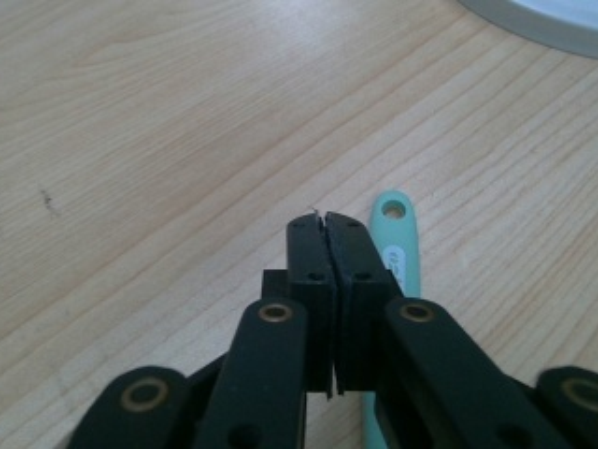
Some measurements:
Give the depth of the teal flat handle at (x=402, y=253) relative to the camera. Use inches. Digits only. 5.1
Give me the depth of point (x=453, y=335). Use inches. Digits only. 2.7
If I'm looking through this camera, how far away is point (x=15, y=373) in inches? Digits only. 4.9
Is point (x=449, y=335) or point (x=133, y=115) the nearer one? point (x=449, y=335)
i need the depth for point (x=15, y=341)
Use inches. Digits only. 5.1
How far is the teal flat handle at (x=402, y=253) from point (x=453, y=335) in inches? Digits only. 2.5
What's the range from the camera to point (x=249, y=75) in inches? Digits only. 6.8
